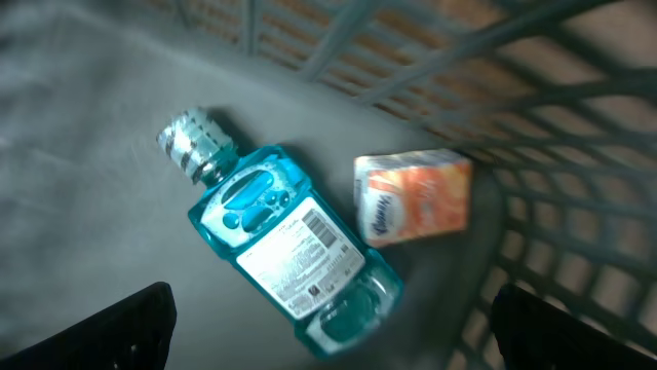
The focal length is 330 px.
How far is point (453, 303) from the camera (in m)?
0.260
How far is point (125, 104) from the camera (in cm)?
20.0
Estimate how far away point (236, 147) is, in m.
0.206
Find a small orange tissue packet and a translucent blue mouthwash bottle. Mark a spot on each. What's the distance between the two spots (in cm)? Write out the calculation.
Small orange tissue packet: pixel (416, 195), depth ≈ 21.7 cm
Translucent blue mouthwash bottle: pixel (280, 248), depth ≈ 19.7 cm
Difference across the image ≈ 9.0 cm
Depth difference = 21.7 - 19.7 = 2.0 cm
Straight-line distance = √(difference across the image² + depth difference²) = √(9.0² + 2.0²) = 9.2 cm
